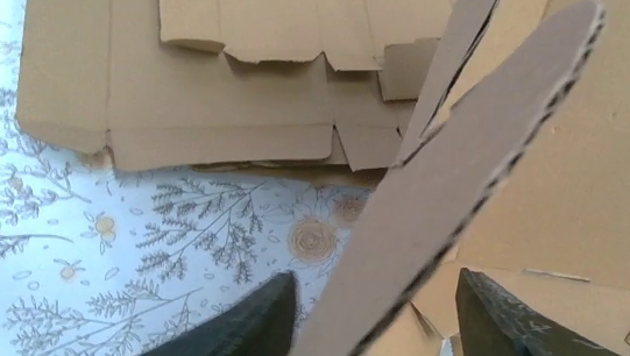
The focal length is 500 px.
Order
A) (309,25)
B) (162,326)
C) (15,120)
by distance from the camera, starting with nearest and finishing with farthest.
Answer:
(162,326)
(15,120)
(309,25)

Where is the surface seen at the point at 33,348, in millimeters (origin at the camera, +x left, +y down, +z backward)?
(190, 117, -360)

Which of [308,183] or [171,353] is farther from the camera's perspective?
[308,183]

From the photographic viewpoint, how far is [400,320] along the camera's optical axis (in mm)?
381

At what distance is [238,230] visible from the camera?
408mm

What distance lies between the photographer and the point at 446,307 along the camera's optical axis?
0.375 m

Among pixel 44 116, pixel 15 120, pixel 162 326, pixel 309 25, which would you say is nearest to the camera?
pixel 162 326

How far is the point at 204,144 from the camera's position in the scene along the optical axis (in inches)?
16.22

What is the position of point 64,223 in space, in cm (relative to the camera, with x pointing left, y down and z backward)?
(18.4, 3.5, -39.9)

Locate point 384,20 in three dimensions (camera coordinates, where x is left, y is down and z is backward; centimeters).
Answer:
(-7.1, -15.5, -50.3)

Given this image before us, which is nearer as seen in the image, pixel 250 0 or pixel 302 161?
pixel 302 161

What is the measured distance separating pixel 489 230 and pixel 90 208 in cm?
30.6

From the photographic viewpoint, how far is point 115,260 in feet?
1.281

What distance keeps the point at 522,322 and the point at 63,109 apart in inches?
15.44

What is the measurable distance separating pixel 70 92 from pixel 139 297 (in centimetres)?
16.5

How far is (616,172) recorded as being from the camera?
0.316 m

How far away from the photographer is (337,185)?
0.433 m

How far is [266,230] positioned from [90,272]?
5.09 inches

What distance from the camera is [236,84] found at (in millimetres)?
452

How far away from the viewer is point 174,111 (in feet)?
1.422

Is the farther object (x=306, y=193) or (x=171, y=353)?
(x=306, y=193)

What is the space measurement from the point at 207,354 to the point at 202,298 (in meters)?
0.312

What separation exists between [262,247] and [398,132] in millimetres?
158
